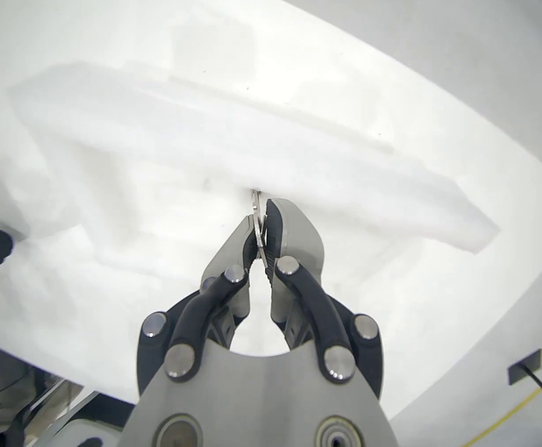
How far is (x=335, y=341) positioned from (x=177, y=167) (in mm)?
199

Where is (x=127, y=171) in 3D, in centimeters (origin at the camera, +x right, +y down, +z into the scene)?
(-14.6, -5.2, 20.6)

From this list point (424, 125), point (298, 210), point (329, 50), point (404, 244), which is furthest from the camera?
point (404, 244)

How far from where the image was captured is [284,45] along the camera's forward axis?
0.530 ft

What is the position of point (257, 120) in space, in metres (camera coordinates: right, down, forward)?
(-0.012, -0.086, 0.174)

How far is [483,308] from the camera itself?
272 millimetres

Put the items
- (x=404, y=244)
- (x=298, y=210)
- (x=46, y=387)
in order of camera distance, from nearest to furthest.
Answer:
1. (x=298, y=210)
2. (x=404, y=244)
3. (x=46, y=387)

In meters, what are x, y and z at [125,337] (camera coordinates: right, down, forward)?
(-0.212, 0.166, 0.298)

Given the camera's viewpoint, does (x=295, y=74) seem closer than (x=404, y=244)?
Yes

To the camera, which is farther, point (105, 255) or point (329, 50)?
point (105, 255)

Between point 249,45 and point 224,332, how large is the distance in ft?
0.666

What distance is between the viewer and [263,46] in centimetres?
16.2

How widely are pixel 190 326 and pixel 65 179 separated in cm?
25.2

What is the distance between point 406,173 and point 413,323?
8.31 inches

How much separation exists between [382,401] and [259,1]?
561 mm

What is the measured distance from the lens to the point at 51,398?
0.714 metres

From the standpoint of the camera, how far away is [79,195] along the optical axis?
21.5cm

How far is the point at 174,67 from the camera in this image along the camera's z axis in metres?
0.163

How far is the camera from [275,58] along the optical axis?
164mm

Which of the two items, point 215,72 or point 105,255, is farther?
point 105,255

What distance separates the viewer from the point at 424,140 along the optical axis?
0.618 ft

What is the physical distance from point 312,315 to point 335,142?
158 mm

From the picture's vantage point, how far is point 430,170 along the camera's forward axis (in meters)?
0.200
